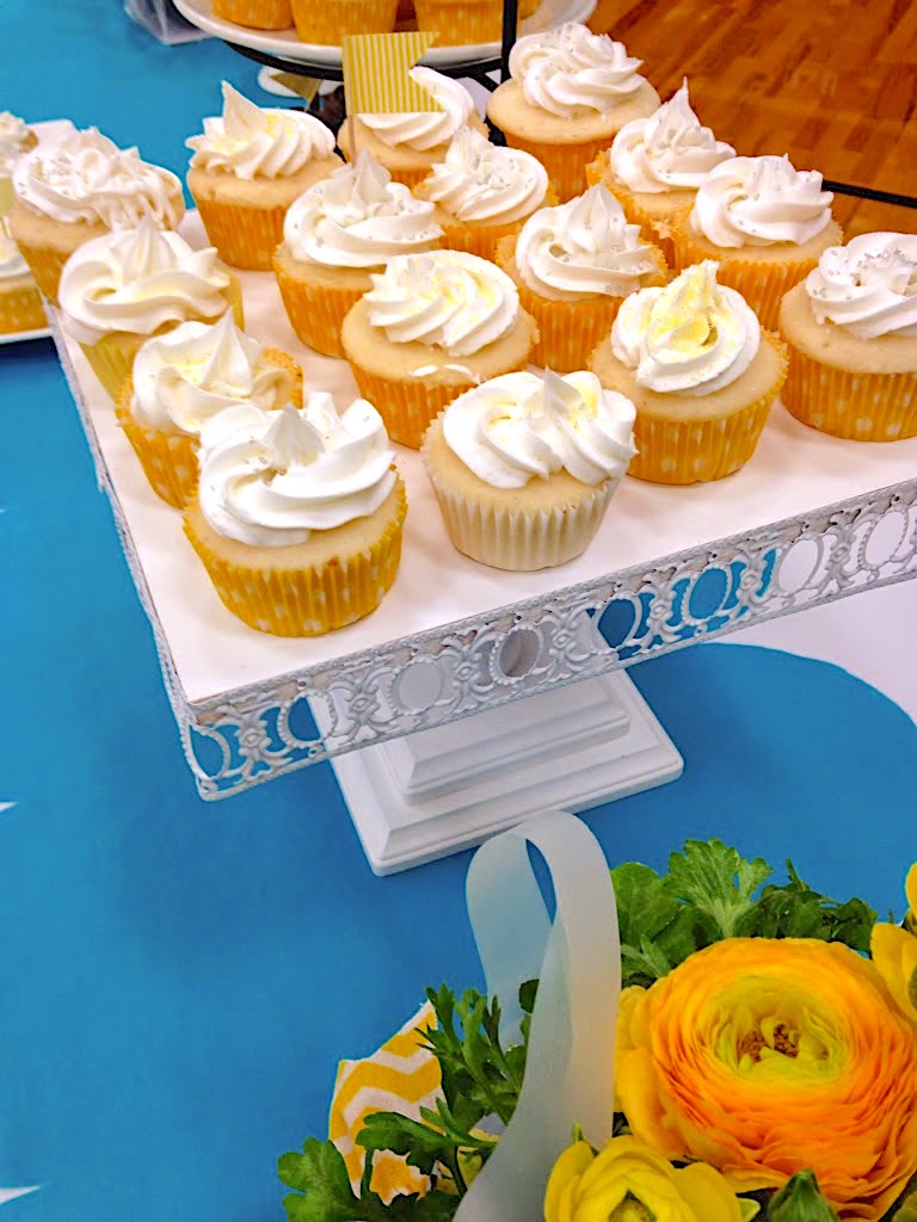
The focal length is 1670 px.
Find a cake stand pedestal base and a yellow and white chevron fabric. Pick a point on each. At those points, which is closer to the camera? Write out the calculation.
Cake stand pedestal base: pixel (503, 769), depth ~ 69.4 cm
Yellow and white chevron fabric: pixel (385, 1092), depth ~ 50.1 cm
Comparison: 50.1 < 69.4
Closer to the camera: yellow and white chevron fabric
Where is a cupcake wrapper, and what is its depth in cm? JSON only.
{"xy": [307, 587], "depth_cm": 52.4}
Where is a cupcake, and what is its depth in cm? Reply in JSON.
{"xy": [297, 513], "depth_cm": 53.2}
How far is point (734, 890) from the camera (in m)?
0.41
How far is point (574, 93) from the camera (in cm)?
74.0
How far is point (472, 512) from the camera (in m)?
0.55
